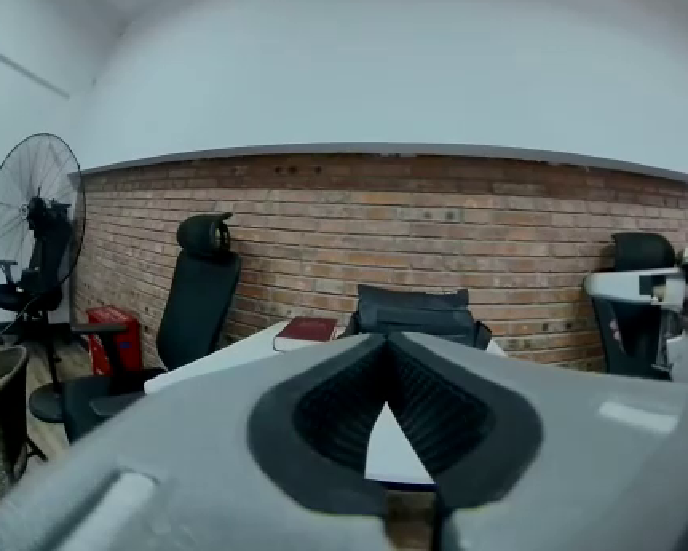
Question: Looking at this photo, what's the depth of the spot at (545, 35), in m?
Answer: The spot at (545, 35) sits about 0.459 metres away.

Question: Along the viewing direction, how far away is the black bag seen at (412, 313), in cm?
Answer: Around 60.4 centimetres.

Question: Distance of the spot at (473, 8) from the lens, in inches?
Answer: About 20.9 inches from the camera.

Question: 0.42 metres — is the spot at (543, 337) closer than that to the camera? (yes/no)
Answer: No

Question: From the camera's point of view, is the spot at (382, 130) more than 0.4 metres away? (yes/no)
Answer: Yes

